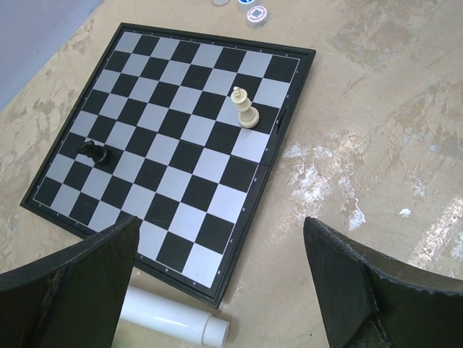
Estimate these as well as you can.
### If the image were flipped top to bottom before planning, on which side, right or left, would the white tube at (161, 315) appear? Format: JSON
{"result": "left"}

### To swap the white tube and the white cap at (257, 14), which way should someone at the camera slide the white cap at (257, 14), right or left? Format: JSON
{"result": "left"}

